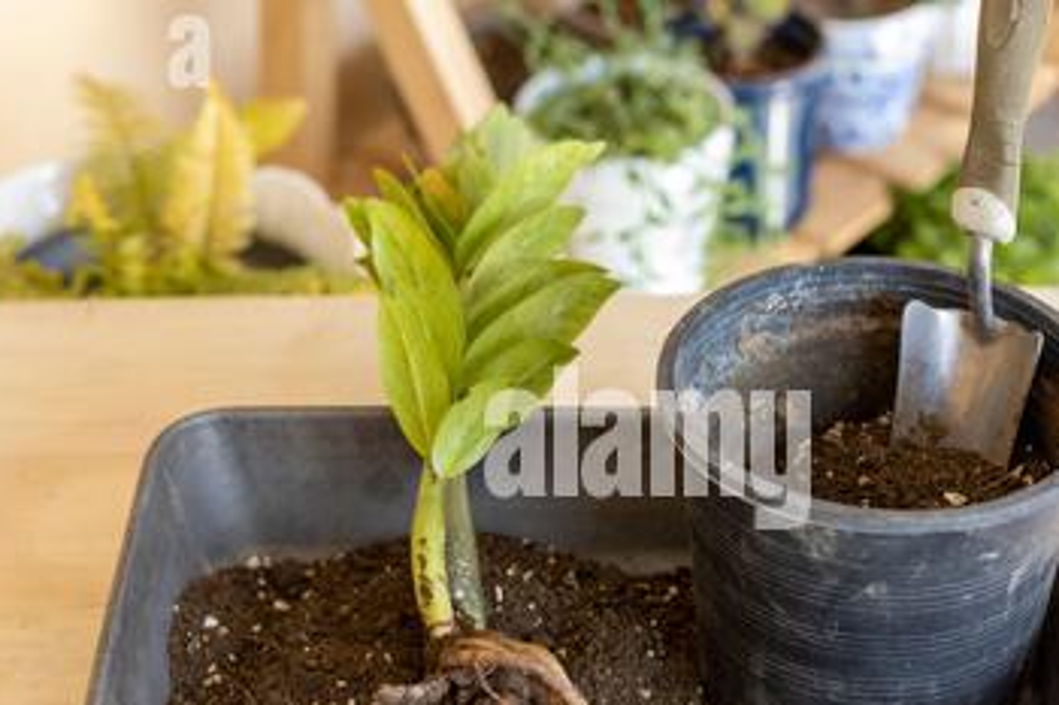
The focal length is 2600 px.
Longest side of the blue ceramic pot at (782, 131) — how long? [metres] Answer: 0.153
